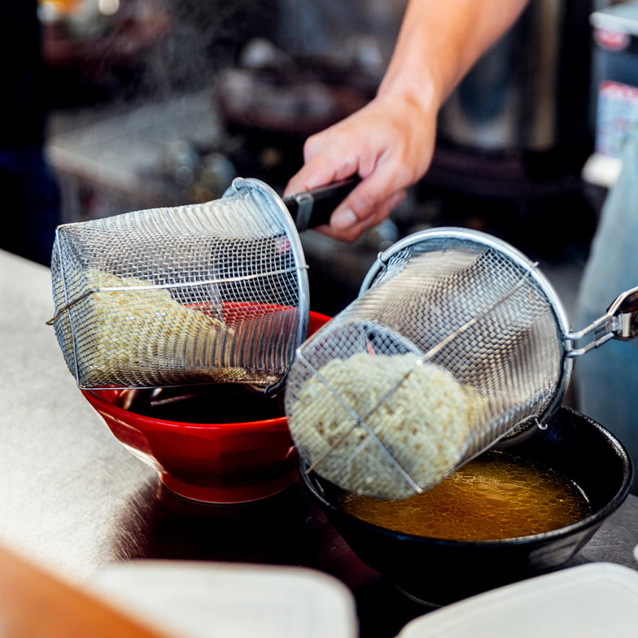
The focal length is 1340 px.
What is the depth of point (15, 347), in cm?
110.7
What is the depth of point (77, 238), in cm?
90.2
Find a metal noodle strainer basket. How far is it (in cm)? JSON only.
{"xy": [445, 361], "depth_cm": 81.9}
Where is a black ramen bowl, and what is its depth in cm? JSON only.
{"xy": [502, 555], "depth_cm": 76.0}
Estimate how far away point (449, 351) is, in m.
0.826
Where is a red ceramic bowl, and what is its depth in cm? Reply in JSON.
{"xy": [207, 449], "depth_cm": 86.3}
